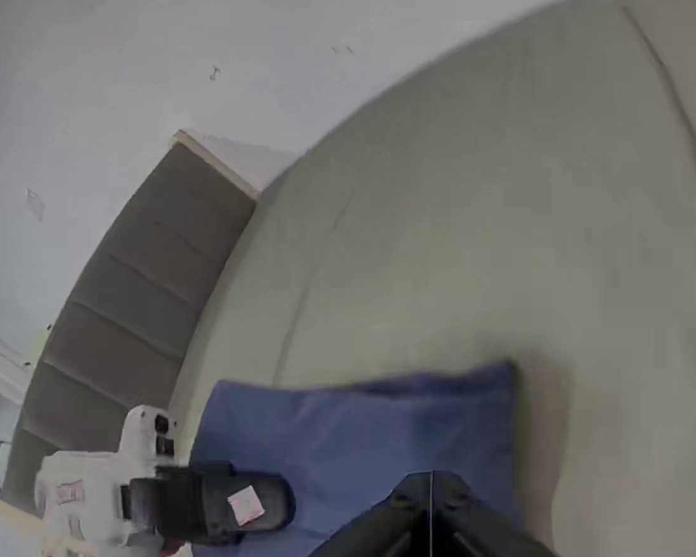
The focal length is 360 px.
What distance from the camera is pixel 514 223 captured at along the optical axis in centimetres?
31.8

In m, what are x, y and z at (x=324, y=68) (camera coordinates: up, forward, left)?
(0.606, 0.941, 0.094)

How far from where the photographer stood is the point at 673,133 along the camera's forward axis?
23.2 cm

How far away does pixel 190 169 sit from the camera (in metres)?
1.161

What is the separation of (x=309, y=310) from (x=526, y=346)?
1.064 feet

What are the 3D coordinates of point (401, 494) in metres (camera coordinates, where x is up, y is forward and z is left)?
(-0.060, 0.087, -0.013)

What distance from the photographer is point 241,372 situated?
1.871 ft

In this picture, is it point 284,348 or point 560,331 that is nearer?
point 560,331

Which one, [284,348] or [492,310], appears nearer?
[492,310]

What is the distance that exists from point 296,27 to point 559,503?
1.121 metres

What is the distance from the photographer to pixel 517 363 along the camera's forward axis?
23.6 centimetres

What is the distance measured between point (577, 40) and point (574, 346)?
1.916 ft

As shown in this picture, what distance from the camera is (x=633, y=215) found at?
0.226 metres

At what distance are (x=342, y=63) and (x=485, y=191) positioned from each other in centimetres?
76.9

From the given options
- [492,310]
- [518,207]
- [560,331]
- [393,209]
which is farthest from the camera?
[393,209]

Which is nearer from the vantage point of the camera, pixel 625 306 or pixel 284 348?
pixel 625 306

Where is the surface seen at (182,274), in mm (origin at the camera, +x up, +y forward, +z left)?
(24, 1021, 498)

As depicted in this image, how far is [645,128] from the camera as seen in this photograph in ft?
0.853

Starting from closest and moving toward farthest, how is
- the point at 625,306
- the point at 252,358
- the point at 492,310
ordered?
the point at 625,306
the point at 492,310
the point at 252,358

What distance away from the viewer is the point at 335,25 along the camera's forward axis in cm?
83.4

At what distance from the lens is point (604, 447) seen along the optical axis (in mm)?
157

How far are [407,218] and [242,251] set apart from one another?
2.261 feet

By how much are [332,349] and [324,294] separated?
0.342 ft
